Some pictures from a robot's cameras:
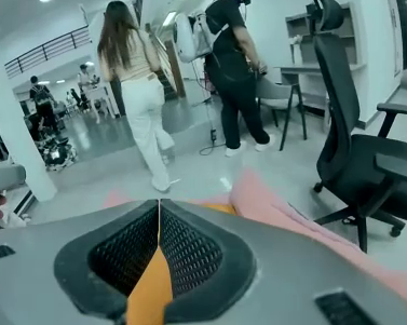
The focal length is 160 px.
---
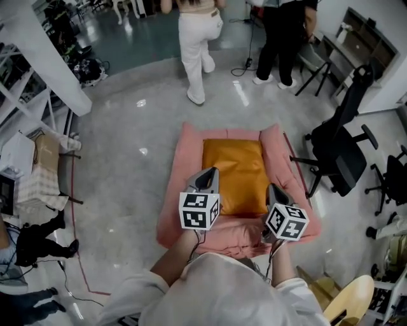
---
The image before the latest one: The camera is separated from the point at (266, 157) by 1.64 metres.
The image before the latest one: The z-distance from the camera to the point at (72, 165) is 1.51 metres.
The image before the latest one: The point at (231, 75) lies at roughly 1.19 metres from the camera.
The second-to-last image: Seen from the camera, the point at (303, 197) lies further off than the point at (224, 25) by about 0.21 metres.
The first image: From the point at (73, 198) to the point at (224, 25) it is 2.23 metres.
